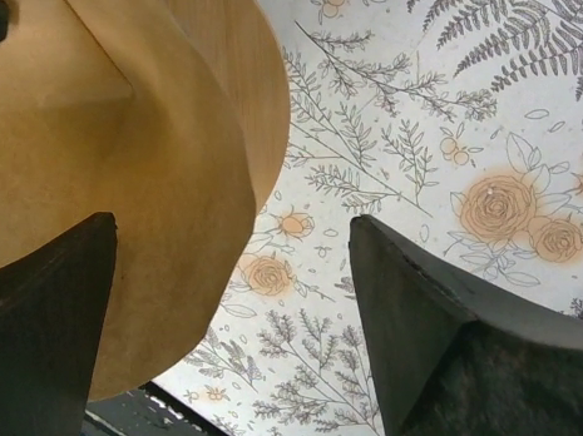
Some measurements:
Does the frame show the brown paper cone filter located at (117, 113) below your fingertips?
No
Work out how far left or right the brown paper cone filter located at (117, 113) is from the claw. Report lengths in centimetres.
Left: 3.3 centimetres
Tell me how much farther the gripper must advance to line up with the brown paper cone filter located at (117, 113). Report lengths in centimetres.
2.7 centimetres
